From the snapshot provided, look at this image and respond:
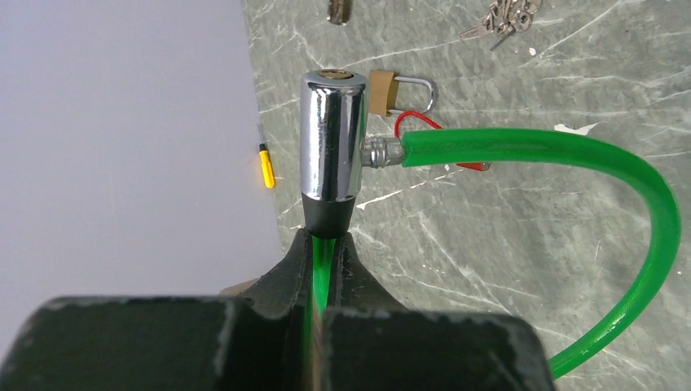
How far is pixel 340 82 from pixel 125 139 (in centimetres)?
65.8

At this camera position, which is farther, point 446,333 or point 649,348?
point 649,348

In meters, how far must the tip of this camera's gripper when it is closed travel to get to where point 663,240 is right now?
0.15

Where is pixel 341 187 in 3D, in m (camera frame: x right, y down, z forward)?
(-0.001, -0.003, 0.117)

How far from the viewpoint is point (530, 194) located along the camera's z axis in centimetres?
33.6

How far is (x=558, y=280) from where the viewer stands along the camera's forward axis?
32.1 centimetres

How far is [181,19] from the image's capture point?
2.415ft

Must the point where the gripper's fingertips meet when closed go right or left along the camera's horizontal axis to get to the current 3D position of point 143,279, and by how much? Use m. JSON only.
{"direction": "left", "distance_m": 0.338}

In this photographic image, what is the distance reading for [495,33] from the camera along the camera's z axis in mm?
352

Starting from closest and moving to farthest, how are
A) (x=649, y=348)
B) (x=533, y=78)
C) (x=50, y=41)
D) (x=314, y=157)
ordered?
(x=314, y=157), (x=649, y=348), (x=533, y=78), (x=50, y=41)

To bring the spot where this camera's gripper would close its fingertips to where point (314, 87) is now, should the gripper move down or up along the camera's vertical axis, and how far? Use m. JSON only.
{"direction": "up", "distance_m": 0.049}

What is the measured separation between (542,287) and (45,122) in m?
0.74

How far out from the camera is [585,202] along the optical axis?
299mm

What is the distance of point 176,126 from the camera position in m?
0.68

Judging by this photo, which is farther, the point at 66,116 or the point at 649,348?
the point at 66,116

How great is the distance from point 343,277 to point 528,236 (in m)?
0.31

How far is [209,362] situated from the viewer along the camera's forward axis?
0.03m

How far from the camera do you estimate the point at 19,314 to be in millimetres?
500

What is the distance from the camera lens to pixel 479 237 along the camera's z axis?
0.38 meters

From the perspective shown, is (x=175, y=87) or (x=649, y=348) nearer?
(x=649, y=348)

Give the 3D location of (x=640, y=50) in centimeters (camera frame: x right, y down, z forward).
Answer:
(22.4, -11.2, 26.4)

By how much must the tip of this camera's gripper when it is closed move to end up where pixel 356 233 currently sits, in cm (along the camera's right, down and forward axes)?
(2.5, 3.8, 40.2)

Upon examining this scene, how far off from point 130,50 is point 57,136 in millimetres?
212

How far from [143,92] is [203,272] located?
35.8cm

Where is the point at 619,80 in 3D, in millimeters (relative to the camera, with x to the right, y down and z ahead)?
(217, -93, 275)

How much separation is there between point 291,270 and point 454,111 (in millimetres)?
349

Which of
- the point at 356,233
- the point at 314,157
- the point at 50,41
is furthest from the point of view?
the point at 50,41
